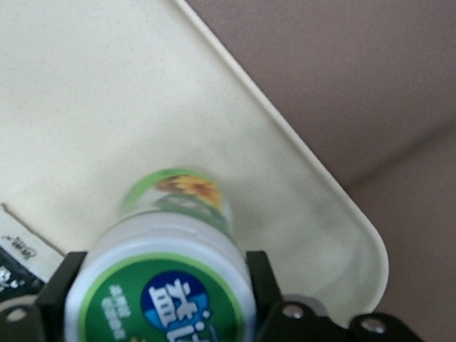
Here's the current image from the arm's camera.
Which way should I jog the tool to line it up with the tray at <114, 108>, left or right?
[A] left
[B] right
A
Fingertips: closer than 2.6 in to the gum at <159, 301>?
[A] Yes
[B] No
A
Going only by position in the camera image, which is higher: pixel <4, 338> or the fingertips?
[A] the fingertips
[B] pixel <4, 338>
A
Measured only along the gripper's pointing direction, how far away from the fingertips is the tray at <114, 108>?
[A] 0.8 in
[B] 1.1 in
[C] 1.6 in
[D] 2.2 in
D
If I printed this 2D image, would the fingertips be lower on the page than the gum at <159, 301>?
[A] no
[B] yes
A
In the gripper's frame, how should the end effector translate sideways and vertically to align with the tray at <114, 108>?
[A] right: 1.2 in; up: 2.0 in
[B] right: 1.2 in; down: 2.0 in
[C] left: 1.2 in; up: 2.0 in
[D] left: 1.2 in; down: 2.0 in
C
